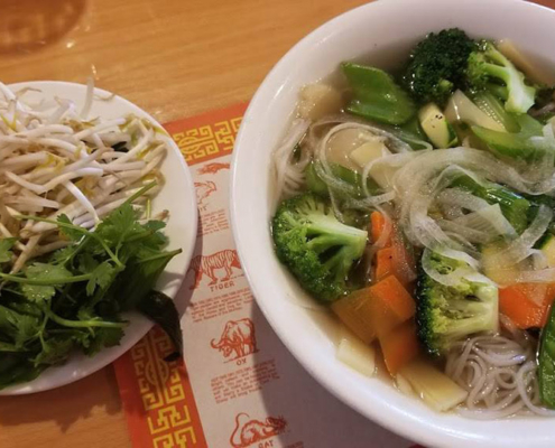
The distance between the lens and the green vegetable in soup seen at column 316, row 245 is 42.7 centimeters.
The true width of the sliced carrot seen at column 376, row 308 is 2.3 centimeters.
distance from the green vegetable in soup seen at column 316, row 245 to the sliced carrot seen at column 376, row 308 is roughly 4.1 centimeters
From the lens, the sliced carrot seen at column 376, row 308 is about 42.2 centimeters away.
